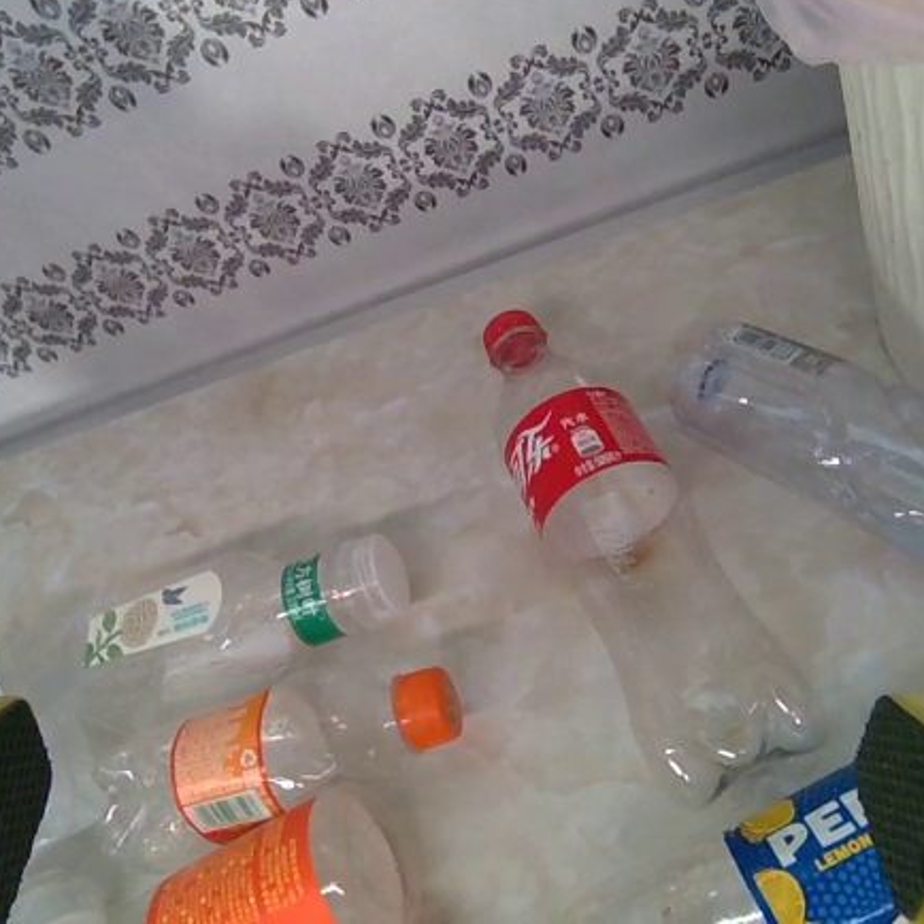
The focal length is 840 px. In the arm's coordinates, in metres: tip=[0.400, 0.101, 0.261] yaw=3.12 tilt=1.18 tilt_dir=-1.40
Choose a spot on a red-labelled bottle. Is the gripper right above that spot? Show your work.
Red-labelled bottle: at (588, 467)
Going straight down, the gripper lands: below the image
Offset right in the image ~ -0.024 m
Offset up in the image ~ 0.165 m
Image right, in the arm's axes = (cos(yaw), sin(yaw)) = (cos(3.12), sin(3.12)) = (-1.000, 0.022)
Image up, in the arm's axes = (-sin(yaw), cos(yaw)) = (-0.022, -1.000)
Move = offset right * image right + offset up * image up = -0.024 * (-1.000, 0.022) + 0.165 * (-0.022, -1.000) = (0.020, -0.166) m
Goal = tip + move = (0.400, 0.101) + (0.020, -0.166) = (0.420, -0.065) m
Distance to move = sqrt(0.020**2 + (-0.166)**2) = 0.167 m
Lined up (within 0.02 m)? 0.167 >= 0.02, so no
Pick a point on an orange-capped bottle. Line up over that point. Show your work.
Orange-capped bottle: at (301, 737)
Going straight down, the gripper lands: below the image
Offset right in the image ~ -0.160 m
Offset up in the image ~ 0.084 m
Image right, in the arm's axes = (cos(yaw), sin(yaw)) = (cos(3.12), sin(3.12)) = (-1.000, 0.022)
Image up, in the arm's axes = (-sin(yaw), cos(yaw)) = (-0.022, -1.000)
Move = offset right * image right + offset up * image up = -0.160 * (-1.000, 0.022) + 0.084 * (-0.022, -1.000) = (0.158, -0.088) m
Goal = tip + move = (0.400, 0.101) + (0.158, -0.088) = (0.558, 0.013) m
Distance to move = sqrt(0.158**2 + (-0.088)**2) = 0.181 m
Lined up to begin with (within 0.02 m)? 0.181 >= 0.02, so no
